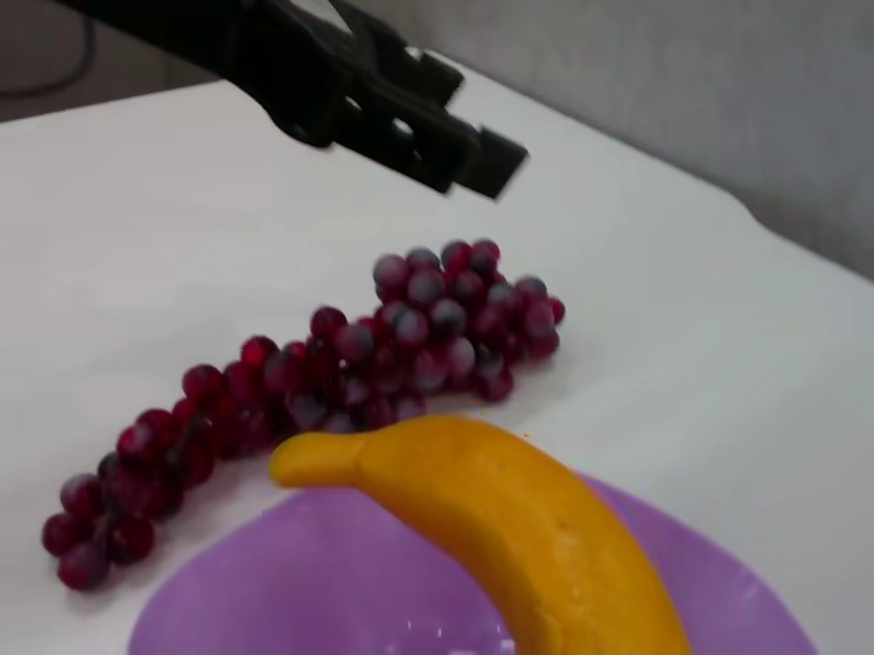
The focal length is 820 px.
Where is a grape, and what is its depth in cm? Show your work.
Position in the image: (426, 287)
Endpoints: (407, 288), (445, 288)
Size in pixels = 445 - 407 = 38 px
True size ≈ 2.0 cm
Depth = focal length · true size / size in pixels = 820 · 2.0 / 38 = 43.2 cm
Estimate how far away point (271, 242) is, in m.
0.55
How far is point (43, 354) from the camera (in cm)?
44.7
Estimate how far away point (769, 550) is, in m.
0.38
